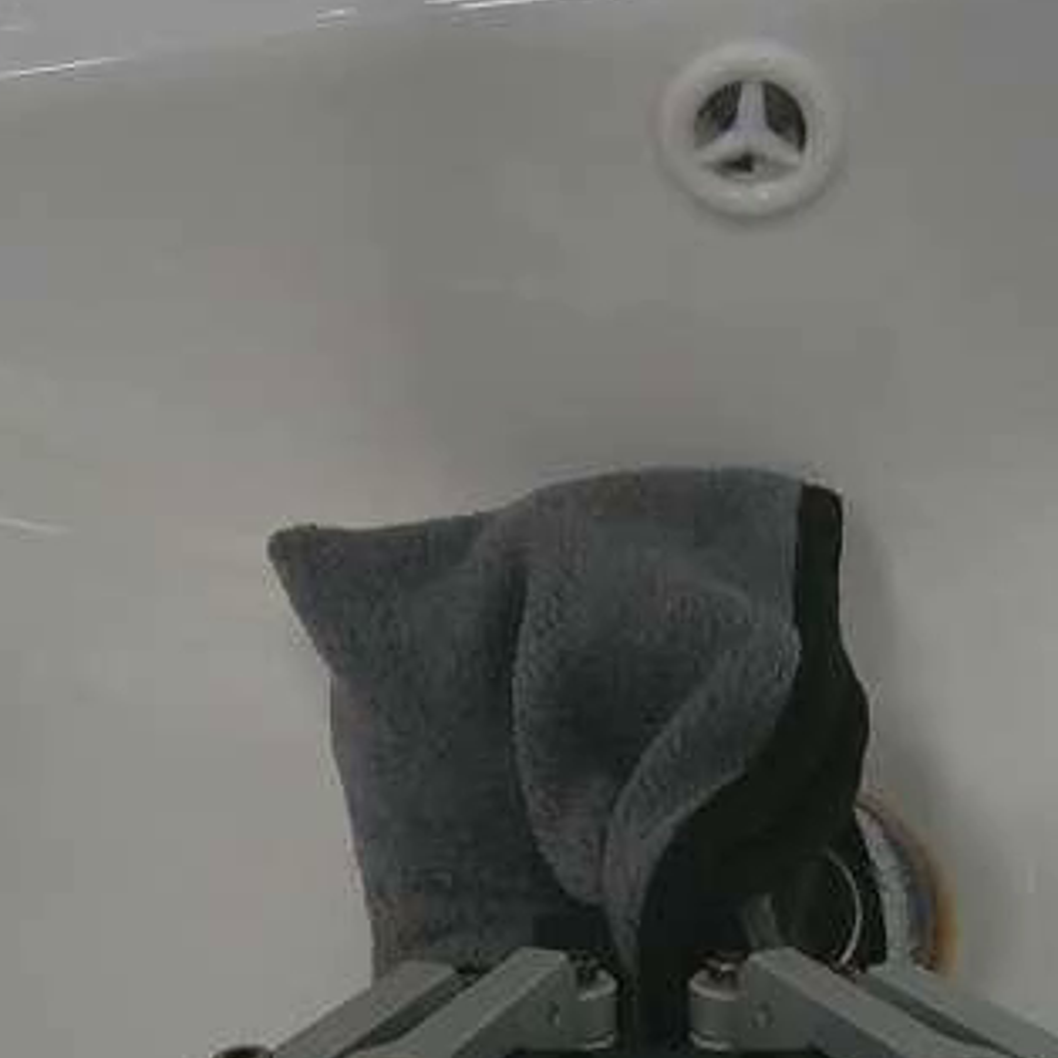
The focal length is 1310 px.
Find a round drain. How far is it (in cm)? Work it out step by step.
Pixel: (746, 116)
Endpoints: (662, 131), (837, 131)
Apparent size = 837 - 662 = 175 px
Actual size ≈ 2.7 cm
Depth = focal length × actual size / apparent size = 1310 × 2.7 / 175 = 20.2 cm
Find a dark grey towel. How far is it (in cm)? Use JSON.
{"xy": [598, 699], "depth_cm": 18.5}
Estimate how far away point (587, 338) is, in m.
0.227
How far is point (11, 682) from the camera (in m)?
0.263
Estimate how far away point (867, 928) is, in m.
0.223
